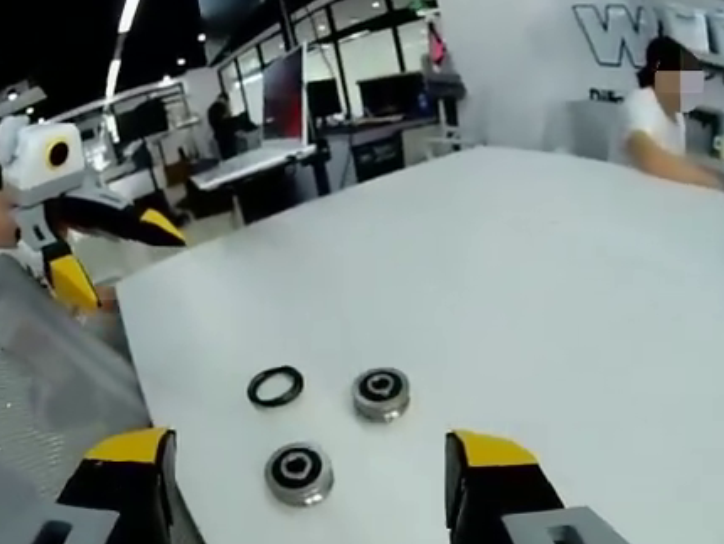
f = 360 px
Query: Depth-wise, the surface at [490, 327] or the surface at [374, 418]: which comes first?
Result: The surface at [374, 418]
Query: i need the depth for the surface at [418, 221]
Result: 21.5 in
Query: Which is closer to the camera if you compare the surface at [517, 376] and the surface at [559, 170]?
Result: The surface at [517, 376]
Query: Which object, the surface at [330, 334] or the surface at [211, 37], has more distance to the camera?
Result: The surface at [211, 37]
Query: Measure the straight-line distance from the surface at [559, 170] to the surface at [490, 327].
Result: 23.5 in
